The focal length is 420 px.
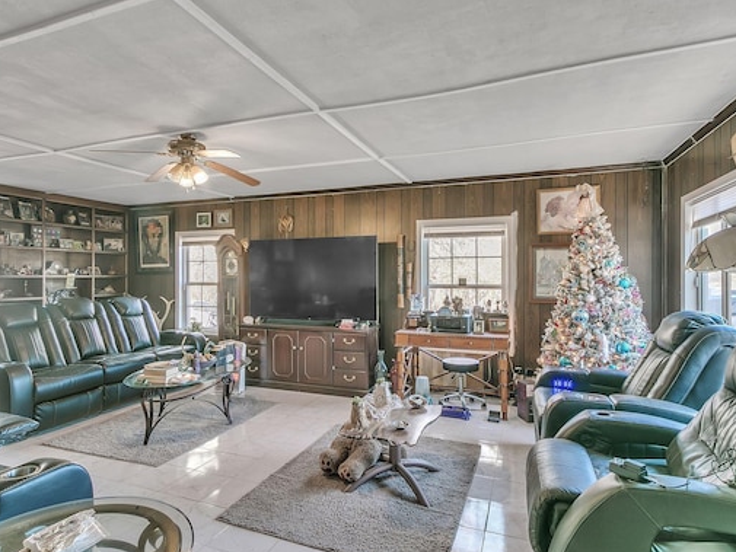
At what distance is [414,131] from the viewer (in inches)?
126

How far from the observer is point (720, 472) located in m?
1.52

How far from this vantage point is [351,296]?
16.8ft

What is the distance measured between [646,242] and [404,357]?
2.76 metres

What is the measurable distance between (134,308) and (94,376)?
55.2 inches

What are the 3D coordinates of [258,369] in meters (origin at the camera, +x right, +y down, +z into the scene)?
(-1.38, 1.18, 5.37)

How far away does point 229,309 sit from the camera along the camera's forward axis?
5755mm

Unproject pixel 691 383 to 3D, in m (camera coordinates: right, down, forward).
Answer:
(1.86, 0.62, 2.43)

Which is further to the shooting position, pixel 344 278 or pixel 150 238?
pixel 150 238

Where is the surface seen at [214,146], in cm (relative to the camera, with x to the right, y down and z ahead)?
(-127, -108, 353)

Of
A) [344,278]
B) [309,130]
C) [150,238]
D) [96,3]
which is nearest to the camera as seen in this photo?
[96,3]

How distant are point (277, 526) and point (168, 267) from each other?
16.8 ft

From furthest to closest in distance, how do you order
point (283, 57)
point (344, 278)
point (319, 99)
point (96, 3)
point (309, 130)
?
point (344, 278) → point (309, 130) → point (319, 99) → point (283, 57) → point (96, 3)

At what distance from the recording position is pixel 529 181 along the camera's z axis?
15.3ft

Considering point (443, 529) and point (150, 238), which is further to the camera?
point (150, 238)

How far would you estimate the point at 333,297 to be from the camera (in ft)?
17.1

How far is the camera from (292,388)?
205 inches

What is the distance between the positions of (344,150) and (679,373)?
2.89m

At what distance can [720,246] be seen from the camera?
208 centimetres

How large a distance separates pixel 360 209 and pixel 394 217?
46 centimetres

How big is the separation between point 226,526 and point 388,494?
0.97 meters

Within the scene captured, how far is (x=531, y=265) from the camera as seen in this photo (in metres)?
4.67

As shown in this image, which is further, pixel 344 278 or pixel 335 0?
pixel 344 278
